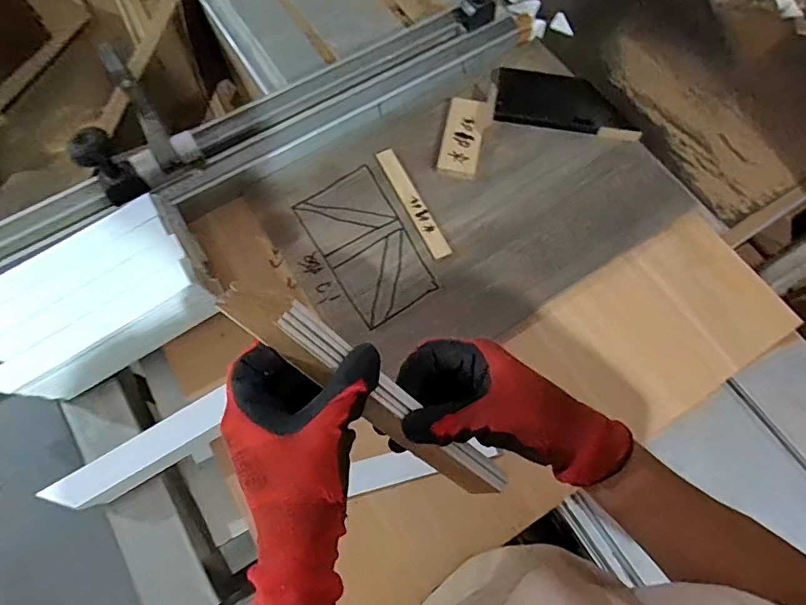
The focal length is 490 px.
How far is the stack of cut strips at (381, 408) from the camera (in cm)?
34.5
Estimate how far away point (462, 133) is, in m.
0.680
